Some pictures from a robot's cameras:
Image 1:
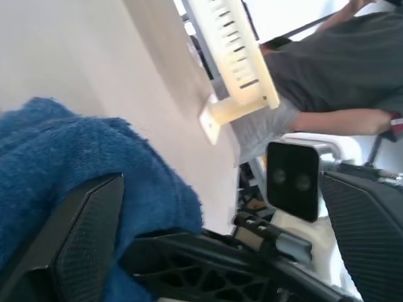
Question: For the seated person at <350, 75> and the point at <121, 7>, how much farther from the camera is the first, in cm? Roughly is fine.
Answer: Roughly 64 centimetres.

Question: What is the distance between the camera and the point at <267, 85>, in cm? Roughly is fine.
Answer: Looks like 33 centimetres.

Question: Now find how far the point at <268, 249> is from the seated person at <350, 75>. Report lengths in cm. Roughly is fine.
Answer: Approximately 94 centimetres.

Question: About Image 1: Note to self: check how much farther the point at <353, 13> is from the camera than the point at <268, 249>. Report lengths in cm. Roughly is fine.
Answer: Around 81 centimetres, I think.

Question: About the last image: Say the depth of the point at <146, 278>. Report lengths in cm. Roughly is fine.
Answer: 12 centimetres, roughly.

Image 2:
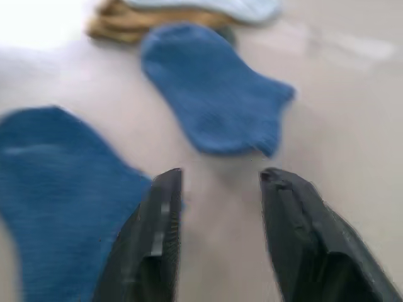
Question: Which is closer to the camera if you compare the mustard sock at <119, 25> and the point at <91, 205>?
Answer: Going with the point at <91, 205>.

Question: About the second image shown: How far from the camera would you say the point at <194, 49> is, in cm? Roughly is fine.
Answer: The depth is 21 centimetres.

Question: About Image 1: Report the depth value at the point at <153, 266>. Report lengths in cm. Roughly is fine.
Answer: I'd estimate 11 centimetres.

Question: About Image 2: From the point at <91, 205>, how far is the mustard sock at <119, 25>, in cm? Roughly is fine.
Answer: Roughly 22 centimetres.

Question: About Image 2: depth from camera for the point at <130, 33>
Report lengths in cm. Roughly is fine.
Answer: It's roughly 27 centimetres from the lens.

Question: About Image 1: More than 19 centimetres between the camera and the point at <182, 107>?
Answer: Yep.

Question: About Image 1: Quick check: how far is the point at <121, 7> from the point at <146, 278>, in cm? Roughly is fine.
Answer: Roughly 25 centimetres.

